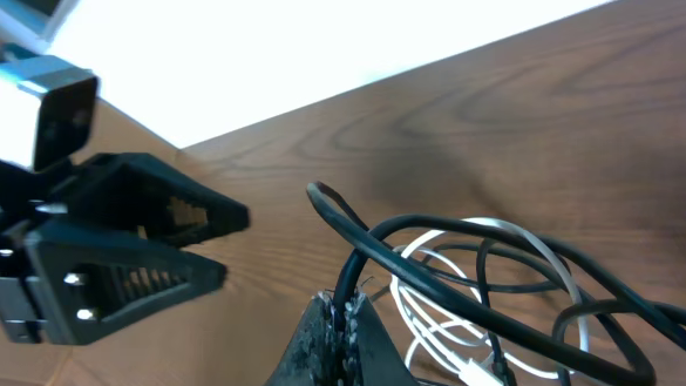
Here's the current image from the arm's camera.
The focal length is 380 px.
So how far away from us is the point at 386,162 in this picture (centimetres)? about 48.9 cm
Let me check the distance from the point at 616,216 to the point at 341,189. Give it in centimetres. about 30.6 cm
Could you estimate how far the point at 163,368 is from the camera (centimetres)? about 55.8 cm
Find the depth of the point at 616,216. Give it in centimetres. about 29.8 cm
Is the point at 52,100 nearer the camera than the point at 341,189, or is it the reverse? the point at 52,100
The point at 32,325 or the point at 652,18: which one is farther away from the camera? the point at 652,18
Work out how far the point at 163,368 is from the point at 32,325. Give it in centimetres. about 44.9 cm
